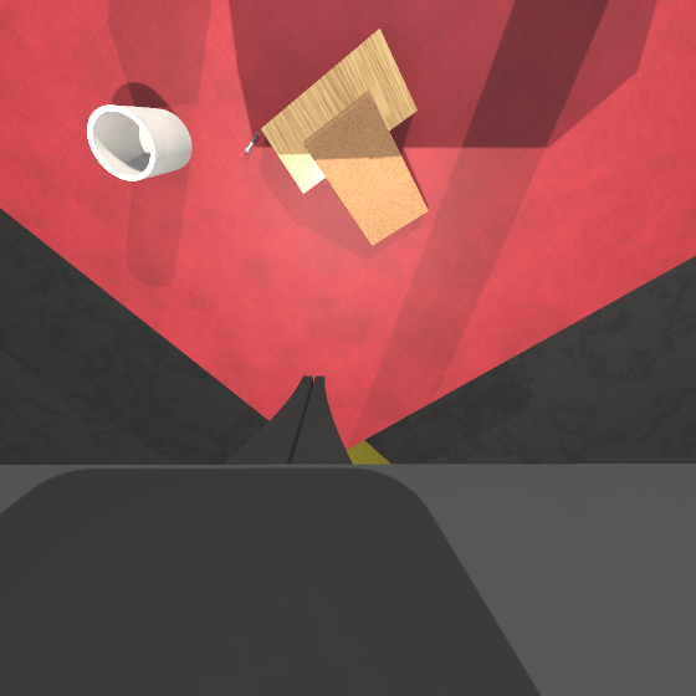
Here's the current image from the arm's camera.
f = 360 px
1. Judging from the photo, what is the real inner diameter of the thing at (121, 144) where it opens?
45 millimetres.
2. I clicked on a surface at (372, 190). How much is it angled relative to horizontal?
16 deg.
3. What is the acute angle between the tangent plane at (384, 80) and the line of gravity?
90 deg.
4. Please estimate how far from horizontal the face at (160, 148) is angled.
89 deg.
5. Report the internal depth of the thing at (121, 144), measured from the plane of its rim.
67 millimetres.
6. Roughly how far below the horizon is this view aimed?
57 deg.
